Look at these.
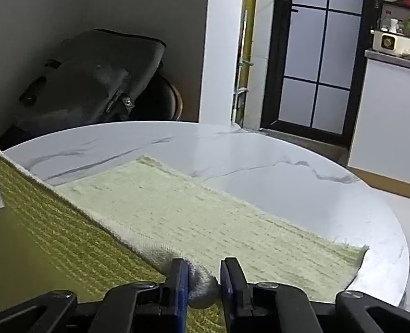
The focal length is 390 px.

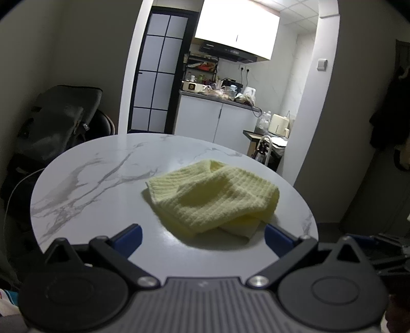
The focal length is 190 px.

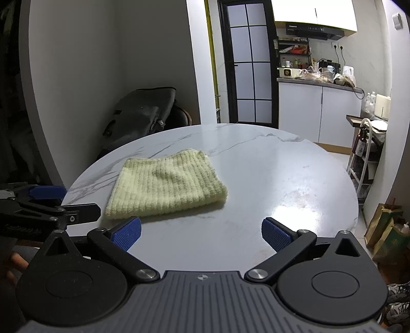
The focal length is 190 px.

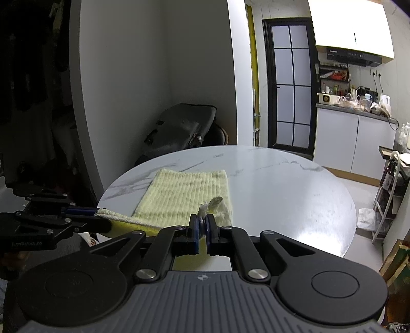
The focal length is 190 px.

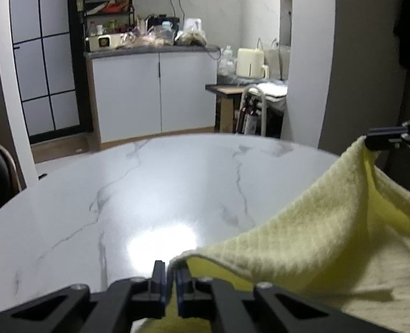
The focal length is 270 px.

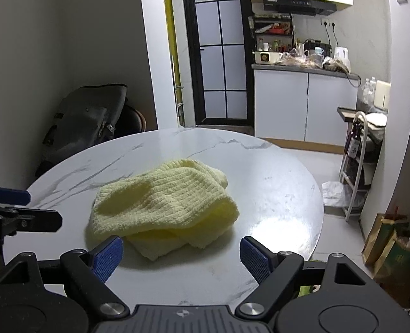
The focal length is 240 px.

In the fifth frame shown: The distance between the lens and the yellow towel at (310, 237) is 0.18 meters.
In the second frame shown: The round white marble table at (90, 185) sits 0.28 meters from the camera.
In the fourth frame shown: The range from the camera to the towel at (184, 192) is 0.39 meters.
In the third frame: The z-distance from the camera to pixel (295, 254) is 0.07 meters.
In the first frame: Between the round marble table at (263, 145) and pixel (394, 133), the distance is 1.65 meters.
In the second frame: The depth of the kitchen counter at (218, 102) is 2.03 meters.
